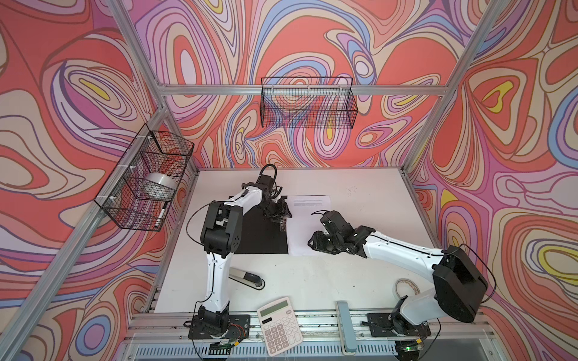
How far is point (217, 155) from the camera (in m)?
1.202
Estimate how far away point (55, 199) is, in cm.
52.4
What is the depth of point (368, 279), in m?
0.846
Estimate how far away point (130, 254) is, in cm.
77.3
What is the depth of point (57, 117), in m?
0.533
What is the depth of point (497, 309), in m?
0.720
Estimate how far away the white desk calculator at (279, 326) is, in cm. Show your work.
Edge pixels: (262, 332), (296, 320)
Actual size ≈ 11.7 cm
Size in pixels = sqrt((296 - 262)^2 + (332 - 320)^2) = 36 px
Focal length ≈ 220 px
Depth = focal length * actual size / size in pixels = 220 * 11.7 / 36 = 71.5 cm
